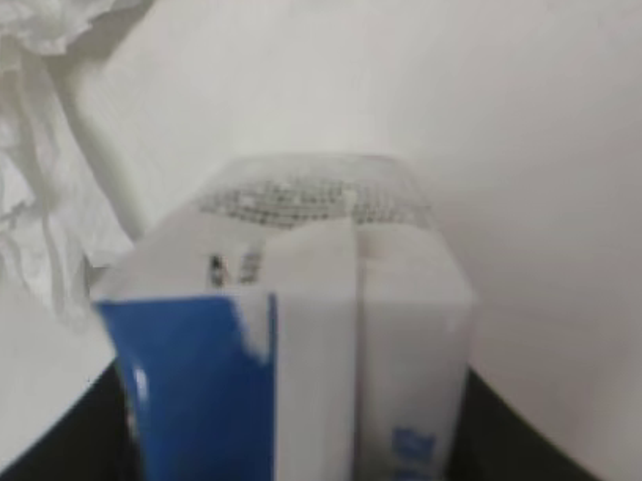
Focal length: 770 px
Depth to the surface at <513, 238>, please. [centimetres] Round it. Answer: 17 cm.
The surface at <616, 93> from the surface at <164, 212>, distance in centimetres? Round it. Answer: 10 cm.
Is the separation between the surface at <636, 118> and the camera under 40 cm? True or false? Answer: True.
